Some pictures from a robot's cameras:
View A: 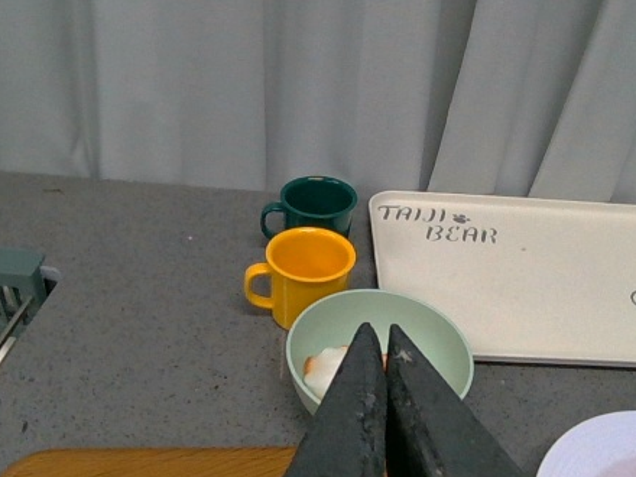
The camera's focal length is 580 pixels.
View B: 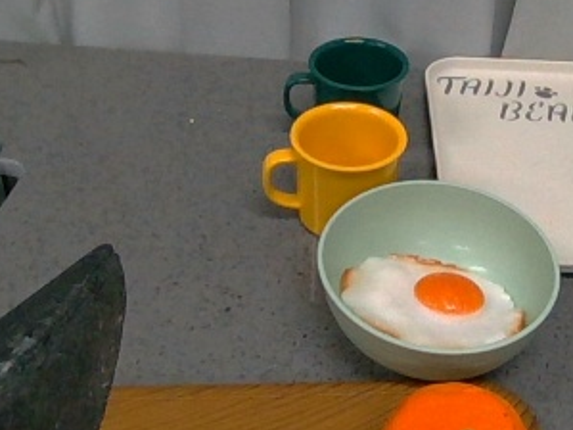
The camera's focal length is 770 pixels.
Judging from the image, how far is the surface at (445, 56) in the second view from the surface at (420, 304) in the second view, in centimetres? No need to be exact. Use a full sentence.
The segment joining the surface at (445, 56) in the second view and the surface at (420, 304) in the second view has a length of 33 cm.
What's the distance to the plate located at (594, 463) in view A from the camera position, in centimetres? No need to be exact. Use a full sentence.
From the lens, the plate located at (594, 463) in view A is about 38 cm away.
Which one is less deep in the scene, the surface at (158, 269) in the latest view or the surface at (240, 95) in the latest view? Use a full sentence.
Of the surface at (158, 269) in the latest view and the surface at (240, 95) in the latest view, the one in front from the camera's view is the surface at (158, 269) in the latest view.
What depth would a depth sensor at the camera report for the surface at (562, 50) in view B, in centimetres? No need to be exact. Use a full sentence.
The camera depth at the surface at (562, 50) in view B is 67 cm.
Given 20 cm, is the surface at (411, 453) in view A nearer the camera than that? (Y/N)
Y
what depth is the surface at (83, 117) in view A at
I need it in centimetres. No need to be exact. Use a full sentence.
The camera is separated from the surface at (83, 117) in view A by 69 cm.
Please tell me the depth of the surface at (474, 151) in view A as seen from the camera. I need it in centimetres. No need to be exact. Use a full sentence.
The camera sees the surface at (474, 151) in view A at a depth of 66 cm.
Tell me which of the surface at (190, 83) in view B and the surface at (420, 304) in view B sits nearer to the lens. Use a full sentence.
Of the surface at (420, 304) in view B and the surface at (190, 83) in view B, the one nearer the lens is the surface at (420, 304) in view B.
